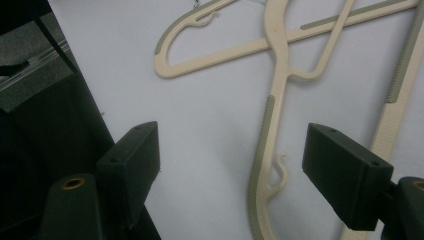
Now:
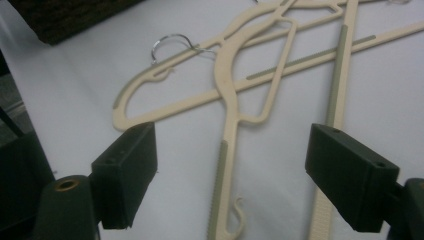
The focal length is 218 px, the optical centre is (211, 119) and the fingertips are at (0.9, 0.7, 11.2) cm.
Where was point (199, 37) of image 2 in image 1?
out of view
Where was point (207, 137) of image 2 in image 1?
[253, 91]
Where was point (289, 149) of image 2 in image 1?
[342, 110]
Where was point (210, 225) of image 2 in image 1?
[252, 178]
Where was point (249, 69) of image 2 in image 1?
[305, 16]
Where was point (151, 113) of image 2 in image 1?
[194, 61]
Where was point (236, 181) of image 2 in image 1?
[281, 139]
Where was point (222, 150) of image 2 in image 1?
[268, 106]
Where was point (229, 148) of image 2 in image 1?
[276, 104]
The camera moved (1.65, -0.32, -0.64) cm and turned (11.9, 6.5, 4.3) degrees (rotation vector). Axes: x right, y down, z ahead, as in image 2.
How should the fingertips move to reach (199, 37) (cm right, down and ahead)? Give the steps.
In image 1: out of view, so can't triangulate
Estimated depth ≈ 26.8 cm
Right of the camera = (x - centre x) * depth / focal length = (199 - 211) * 26.8 / 218 = -1.5 cm
Down from the camera = (y - centre y) * depth / focal length = (37 - 119) * 26.8 / 218 = -10.1 cm
Offset = (right, down, depth) - fingertips = (-1.5, -10.1, 26.8) - (0.9, 0.7, 11.2) = (-2.4, -10.8, 15.6) cm
If I closed now, would that point be between the fingertips? no
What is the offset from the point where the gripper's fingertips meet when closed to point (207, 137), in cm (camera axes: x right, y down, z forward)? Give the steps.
In image 1: (253, 91)
Lens distortion: small
Without the rotation = (253, 91) rotated by (-11.9, -6.5, -4.3) degrees = (227, 134)
Shift in x = 227 - 207 = 20 px
Pixels from centre = 227 - 211 = 16 px
Depth = (focal length * move right - pixels from centre * move ahead) / shift = (218 * 1.65 - 16 * (-0.64)) / 20 = (359.7 - (-10.24)) / 20 = 369.94 / 20 = 18.5 cm
Right of the camera = (x - centre x) * depth / focal length = (207 - 211) * 18.5 / 218 = -0.3 cm
Down from the camera = (y - centre y) * depth / focal length = (137 - 119) * 18.5 / 218 = 1.5 cm
Offset = (right, down, depth) - fingertips = (-0.3, 1.5, 18.5) - (0.9, 0.7, 11.2) = (-1.2, 0.8, 7.3) cm
If I closed now, would that point be between the fingertips? no
